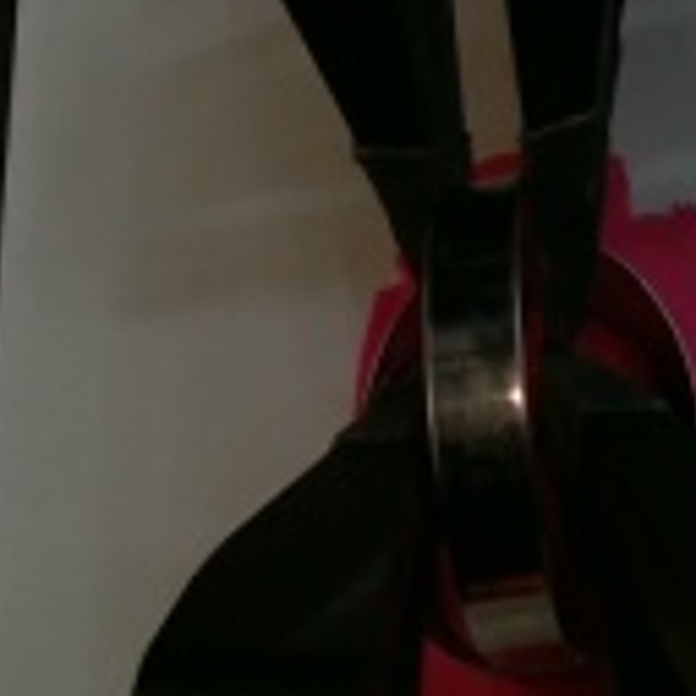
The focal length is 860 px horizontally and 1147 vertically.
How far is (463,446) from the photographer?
0.095 m

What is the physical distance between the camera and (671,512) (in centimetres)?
9.0

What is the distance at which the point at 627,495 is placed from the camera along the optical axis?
0.320 feet

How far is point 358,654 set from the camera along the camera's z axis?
7.5cm

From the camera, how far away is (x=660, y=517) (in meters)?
0.089

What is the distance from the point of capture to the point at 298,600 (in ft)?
0.272

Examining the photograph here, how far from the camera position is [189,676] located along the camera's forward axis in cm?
7.5

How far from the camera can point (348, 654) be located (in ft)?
0.247

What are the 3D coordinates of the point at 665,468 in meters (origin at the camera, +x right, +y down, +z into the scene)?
(0.038, 0.011, 0.099)

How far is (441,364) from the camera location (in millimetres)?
95
